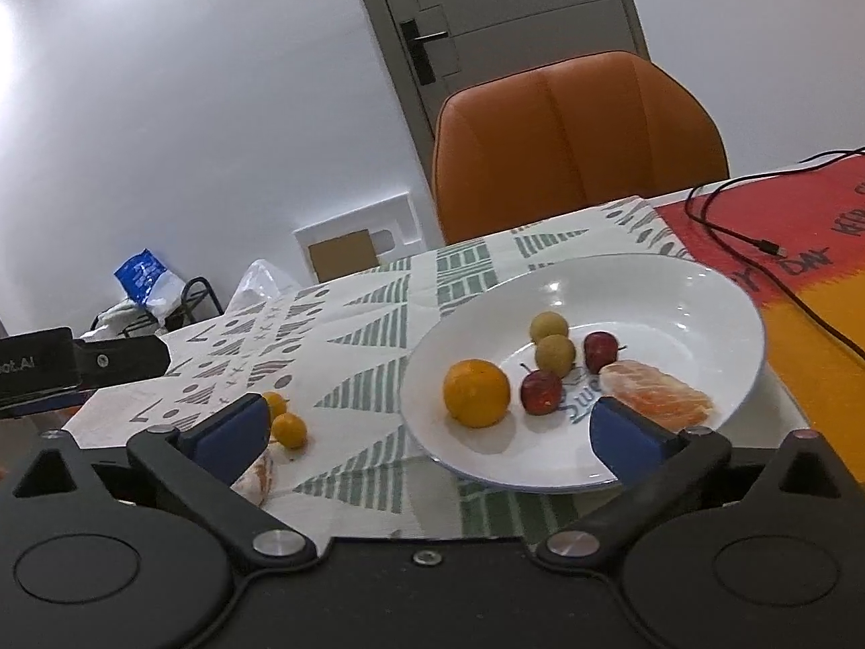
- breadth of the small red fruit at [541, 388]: 1 inch
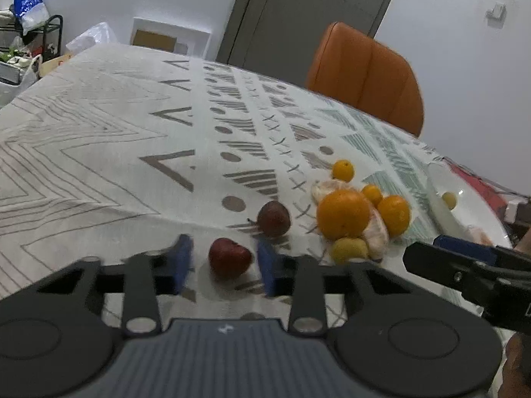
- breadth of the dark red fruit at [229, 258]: 1 inch
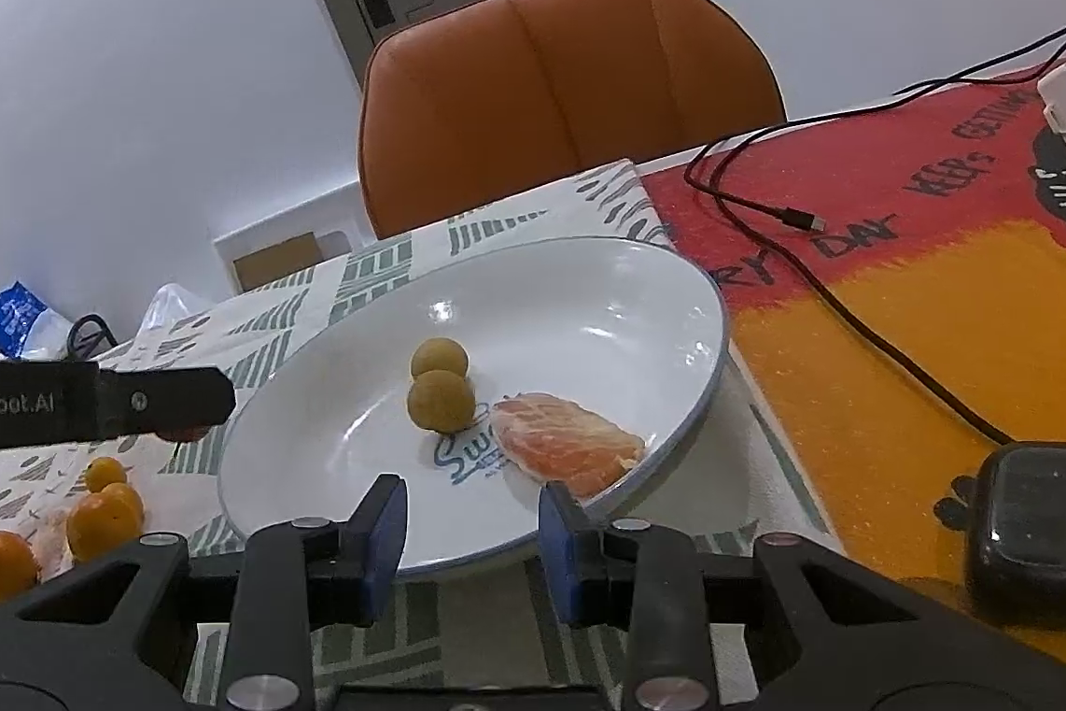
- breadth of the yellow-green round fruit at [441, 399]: 1 inch
